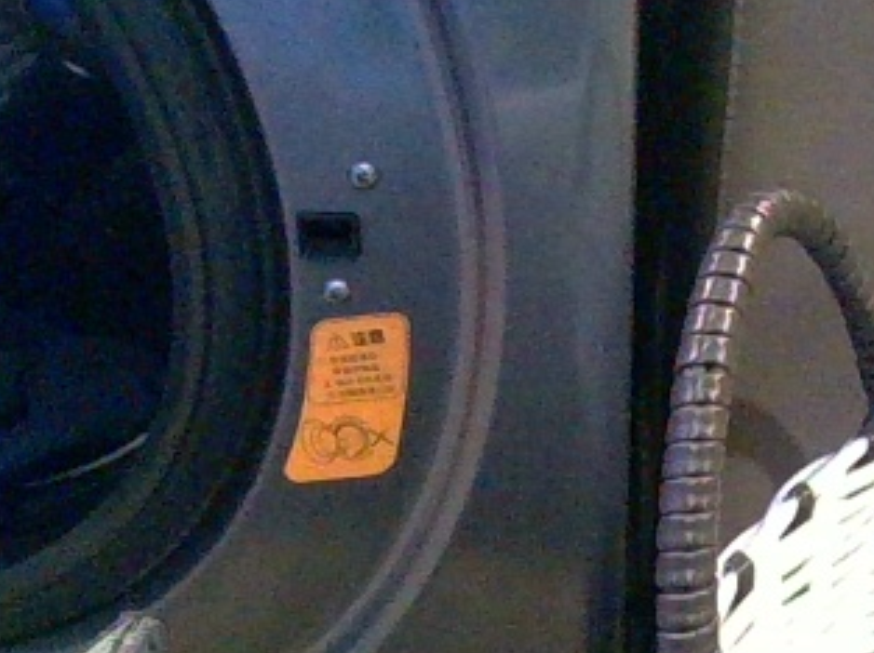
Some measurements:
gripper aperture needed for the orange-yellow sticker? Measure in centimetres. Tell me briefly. About 3.2 centimetres.
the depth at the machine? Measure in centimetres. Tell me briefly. Roughly 29.4 centimetres from the viewpoint.
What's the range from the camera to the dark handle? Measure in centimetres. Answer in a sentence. I'd estimate 20.5 centimetres.
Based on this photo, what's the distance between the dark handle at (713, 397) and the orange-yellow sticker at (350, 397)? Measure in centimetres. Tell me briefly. 17.4 centimetres or so.
